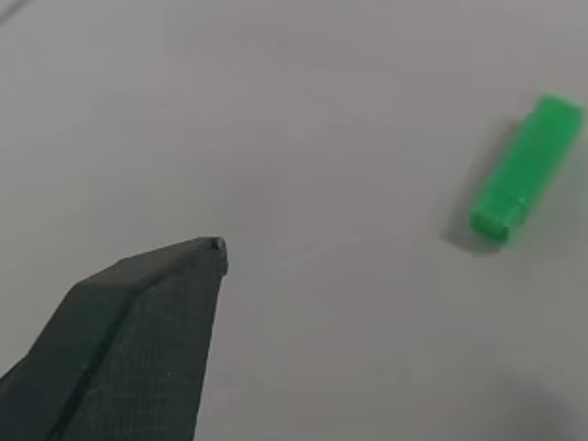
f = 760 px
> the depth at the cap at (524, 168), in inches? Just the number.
5.8
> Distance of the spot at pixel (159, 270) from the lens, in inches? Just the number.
3.3
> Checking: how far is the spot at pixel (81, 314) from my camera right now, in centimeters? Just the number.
7.5
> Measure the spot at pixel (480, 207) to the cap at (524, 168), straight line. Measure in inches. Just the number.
0.5
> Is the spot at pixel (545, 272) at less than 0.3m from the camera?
yes
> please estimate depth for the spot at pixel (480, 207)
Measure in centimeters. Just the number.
14.4
